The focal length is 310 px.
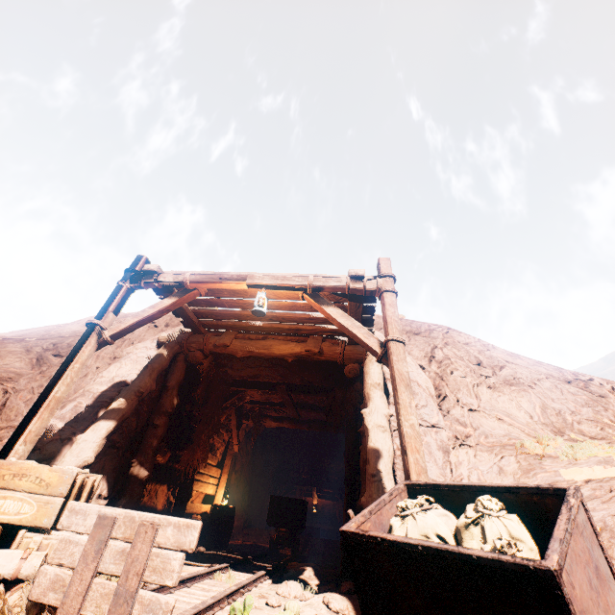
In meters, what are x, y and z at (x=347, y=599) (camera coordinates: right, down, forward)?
(0.53, 3.86, 4.07)

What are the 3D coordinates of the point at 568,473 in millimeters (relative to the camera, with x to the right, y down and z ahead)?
(3230, 2052, 3807)

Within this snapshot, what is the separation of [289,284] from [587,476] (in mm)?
4596

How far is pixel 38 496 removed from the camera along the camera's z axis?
3.61 m

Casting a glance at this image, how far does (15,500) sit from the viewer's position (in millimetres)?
3578

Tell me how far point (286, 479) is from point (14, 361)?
15047 millimetres

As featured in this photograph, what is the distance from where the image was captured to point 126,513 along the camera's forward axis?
8.16ft

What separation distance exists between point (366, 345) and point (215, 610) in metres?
3.49

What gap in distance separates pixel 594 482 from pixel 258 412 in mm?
9379

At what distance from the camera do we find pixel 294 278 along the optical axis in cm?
527

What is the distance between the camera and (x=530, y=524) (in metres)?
2.39

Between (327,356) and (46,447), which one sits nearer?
(46,447)

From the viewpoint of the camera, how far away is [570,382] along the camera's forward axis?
6.46 m

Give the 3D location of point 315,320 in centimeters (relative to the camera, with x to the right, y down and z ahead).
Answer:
(18, 28, 666)

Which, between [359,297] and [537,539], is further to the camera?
[359,297]

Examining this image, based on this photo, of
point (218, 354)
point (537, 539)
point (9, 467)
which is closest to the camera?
point (537, 539)

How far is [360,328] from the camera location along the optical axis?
4.83 m

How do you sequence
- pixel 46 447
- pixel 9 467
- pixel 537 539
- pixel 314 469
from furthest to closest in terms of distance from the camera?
pixel 314 469
pixel 46 447
pixel 9 467
pixel 537 539

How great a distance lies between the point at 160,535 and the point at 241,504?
12472mm

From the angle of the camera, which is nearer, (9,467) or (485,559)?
(485,559)

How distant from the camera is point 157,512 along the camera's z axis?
26.6 feet

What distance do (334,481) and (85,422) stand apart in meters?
16.3

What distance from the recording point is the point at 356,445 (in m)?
7.86
